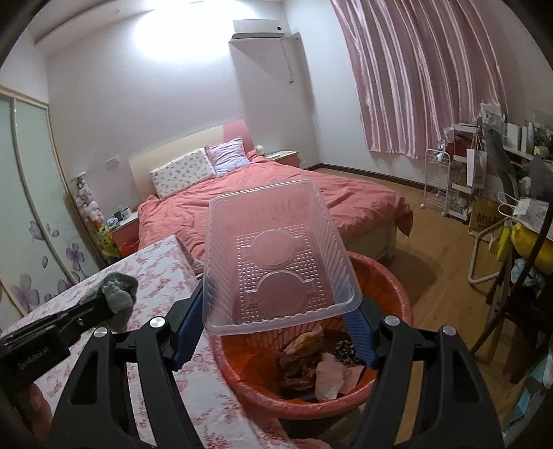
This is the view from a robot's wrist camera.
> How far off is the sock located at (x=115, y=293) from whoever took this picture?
About 118 mm.
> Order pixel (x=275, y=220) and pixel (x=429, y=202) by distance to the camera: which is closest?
Pixel (x=275, y=220).
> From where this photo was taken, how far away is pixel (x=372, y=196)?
About 1033 mm.
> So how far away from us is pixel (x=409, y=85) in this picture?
About 1415 mm.
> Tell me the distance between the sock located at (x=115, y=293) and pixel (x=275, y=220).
About 133 mm.
